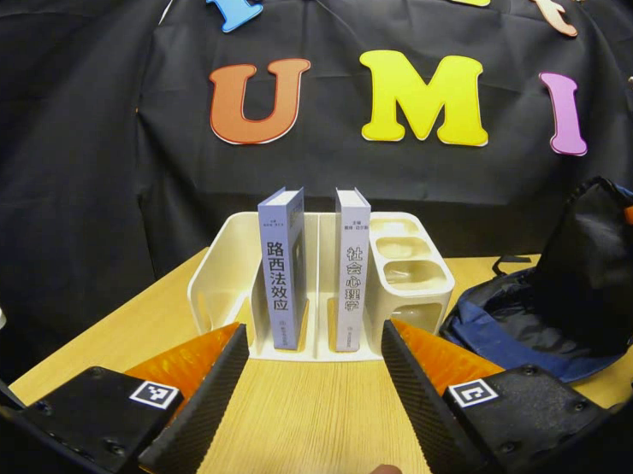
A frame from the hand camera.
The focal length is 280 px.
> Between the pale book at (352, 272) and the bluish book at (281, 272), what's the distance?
82 mm
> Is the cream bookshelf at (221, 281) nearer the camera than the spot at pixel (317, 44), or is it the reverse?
the cream bookshelf at (221, 281)
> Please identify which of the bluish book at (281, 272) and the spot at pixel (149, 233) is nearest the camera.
the bluish book at (281, 272)
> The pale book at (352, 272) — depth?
311 mm
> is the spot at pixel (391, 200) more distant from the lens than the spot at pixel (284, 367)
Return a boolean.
true
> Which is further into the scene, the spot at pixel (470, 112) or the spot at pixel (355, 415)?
the spot at pixel (470, 112)
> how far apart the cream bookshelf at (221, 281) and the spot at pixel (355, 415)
296 mm
